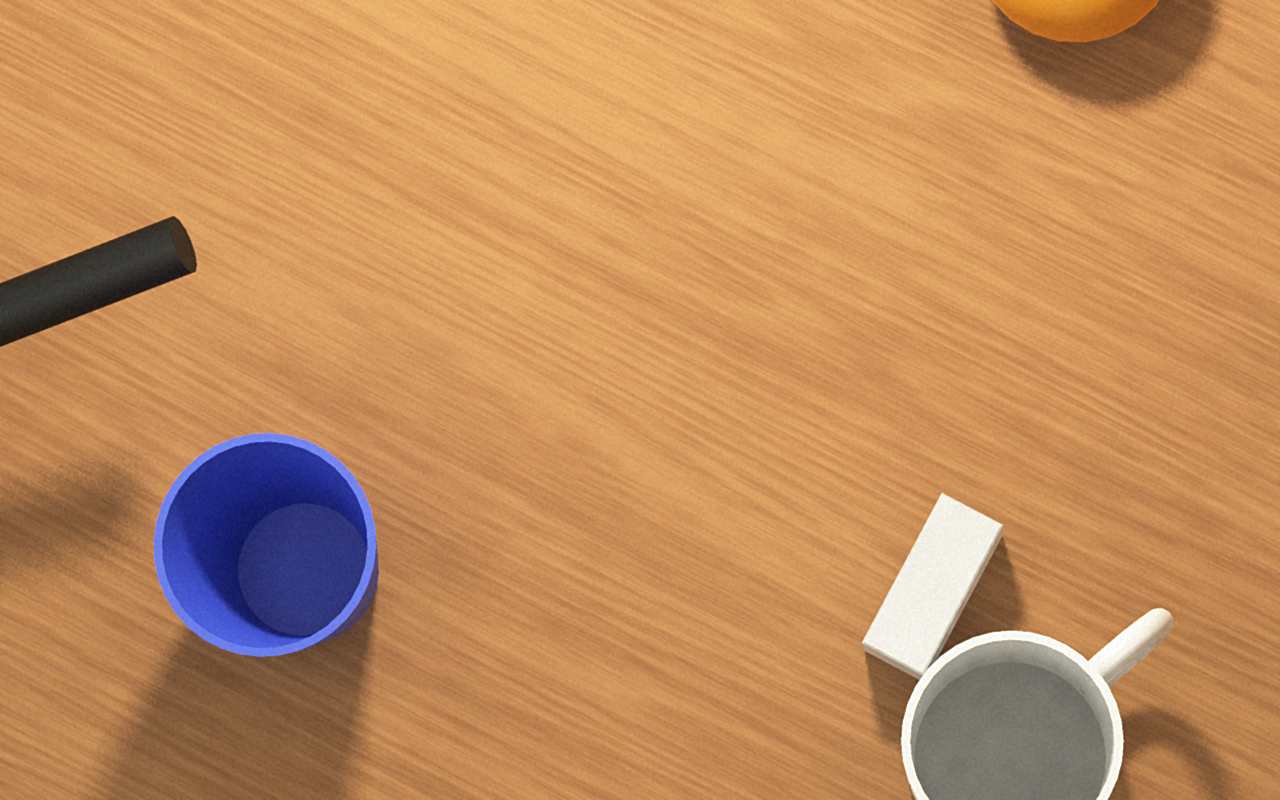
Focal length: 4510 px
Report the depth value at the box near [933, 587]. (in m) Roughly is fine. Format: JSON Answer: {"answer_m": 1.6}
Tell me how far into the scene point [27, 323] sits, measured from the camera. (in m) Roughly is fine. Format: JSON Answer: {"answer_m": 1.6}
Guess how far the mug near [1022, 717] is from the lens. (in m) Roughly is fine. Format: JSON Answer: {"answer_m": 1.7}
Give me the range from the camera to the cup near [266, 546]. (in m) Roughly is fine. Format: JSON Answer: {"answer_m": 1.7}
